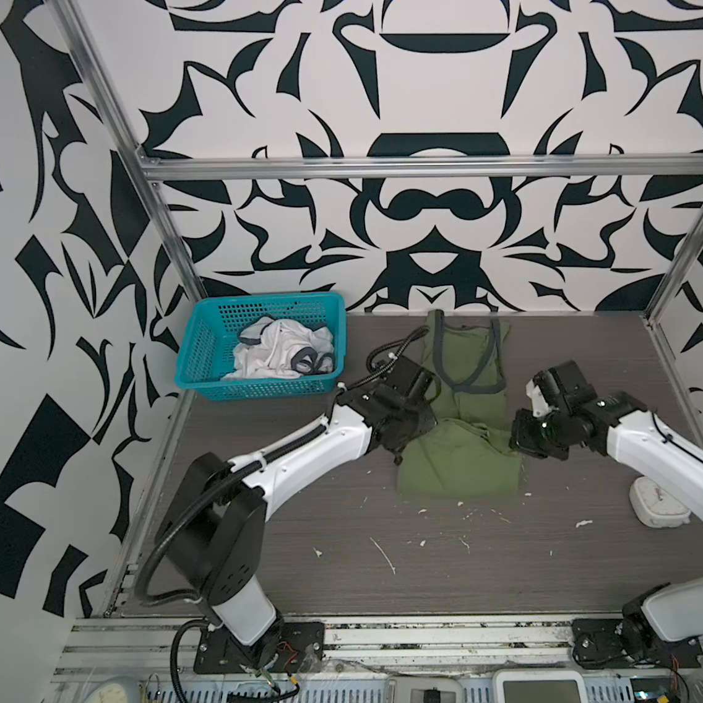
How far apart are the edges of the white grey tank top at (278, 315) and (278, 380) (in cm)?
13.8
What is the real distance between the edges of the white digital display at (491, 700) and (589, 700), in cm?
14.0
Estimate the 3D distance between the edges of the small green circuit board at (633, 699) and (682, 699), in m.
0.071
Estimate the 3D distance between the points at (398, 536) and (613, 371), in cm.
63.7
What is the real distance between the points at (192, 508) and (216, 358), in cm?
78.7
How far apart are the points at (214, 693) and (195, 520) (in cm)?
43.1
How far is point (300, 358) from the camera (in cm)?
96.5
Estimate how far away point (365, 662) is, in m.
0.743
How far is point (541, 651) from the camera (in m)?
0.749
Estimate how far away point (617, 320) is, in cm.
124.9
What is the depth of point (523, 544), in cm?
86.2
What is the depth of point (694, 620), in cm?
56.7
